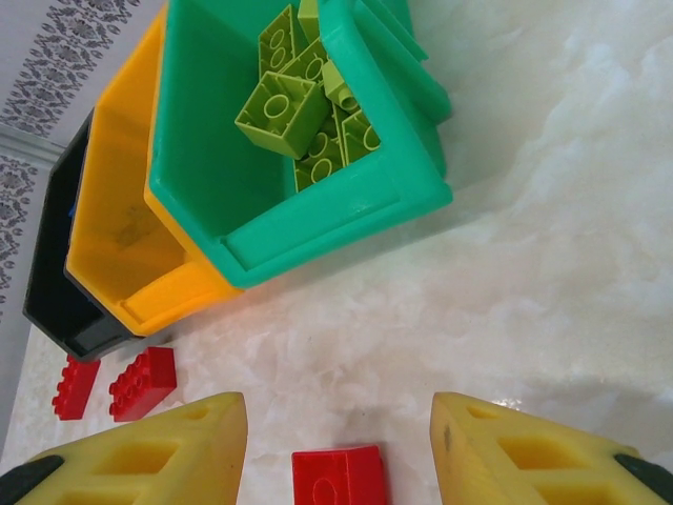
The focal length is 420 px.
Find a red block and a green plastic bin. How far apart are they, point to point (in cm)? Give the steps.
Red block: pixel (339, 477), depth ≈ 15.5 cm
Green plastic bin: pixel (317, 221), depth ≈ 17.1 cm
Difference across the image ≈ 9.8 cm
Depth difference = 17.1 − 15.5 = 1.6 cm
Straight-line distance = √(difference across the image² + depth difference²) = √(9.8² + 1.6²) = 9.9 cm
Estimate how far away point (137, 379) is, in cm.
29.2
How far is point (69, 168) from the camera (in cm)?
37.6
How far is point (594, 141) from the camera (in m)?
0.140
